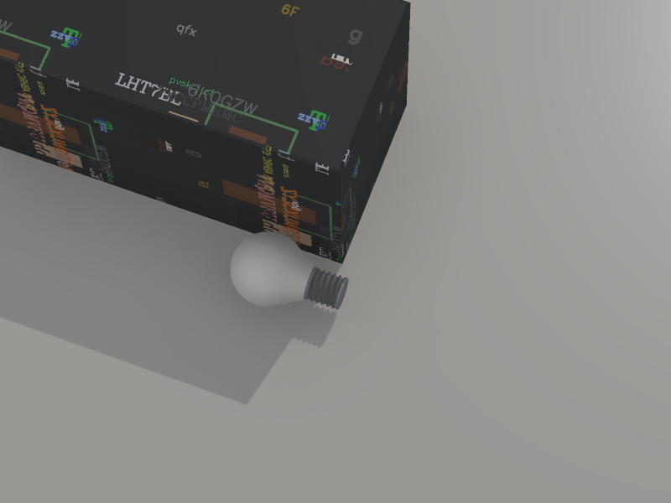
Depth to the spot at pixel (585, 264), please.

78.5 cm

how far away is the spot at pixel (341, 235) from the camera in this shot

76.2 cm

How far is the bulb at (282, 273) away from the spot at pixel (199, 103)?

7.0 cm

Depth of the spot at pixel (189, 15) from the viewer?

73.6 cm

